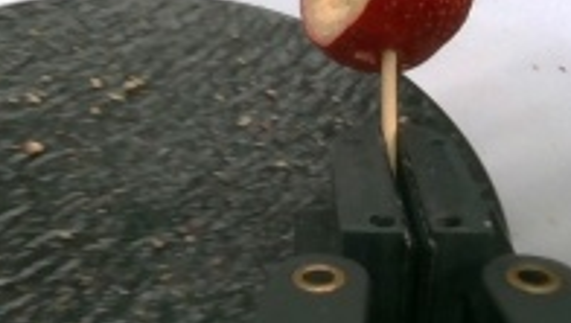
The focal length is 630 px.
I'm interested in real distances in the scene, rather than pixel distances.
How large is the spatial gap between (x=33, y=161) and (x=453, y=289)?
0.158m

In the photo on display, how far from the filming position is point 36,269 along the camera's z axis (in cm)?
17.4

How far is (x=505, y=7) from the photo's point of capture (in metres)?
0.343

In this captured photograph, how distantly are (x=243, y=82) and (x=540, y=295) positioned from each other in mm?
183

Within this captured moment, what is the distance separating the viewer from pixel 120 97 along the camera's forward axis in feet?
0.744

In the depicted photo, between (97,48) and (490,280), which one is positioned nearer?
(490,280)

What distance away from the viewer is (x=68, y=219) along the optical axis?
0.188 metres

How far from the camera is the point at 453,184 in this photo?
88mm

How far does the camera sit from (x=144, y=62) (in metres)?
0.239

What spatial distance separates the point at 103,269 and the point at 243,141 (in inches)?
2.63

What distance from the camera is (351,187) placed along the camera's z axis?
0.089 meters

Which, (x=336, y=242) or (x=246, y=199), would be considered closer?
(x=336, y=242)

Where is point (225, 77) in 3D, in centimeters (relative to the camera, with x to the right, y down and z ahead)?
(-2.2, -3.2, 24.0)

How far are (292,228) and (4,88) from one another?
0.356 ft

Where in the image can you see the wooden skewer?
(391, 94)

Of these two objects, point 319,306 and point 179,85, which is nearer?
point 319,306

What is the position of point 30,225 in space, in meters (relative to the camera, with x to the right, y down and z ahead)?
(-0.072, 0.018, 0.184)

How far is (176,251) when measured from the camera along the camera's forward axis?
0.185 m
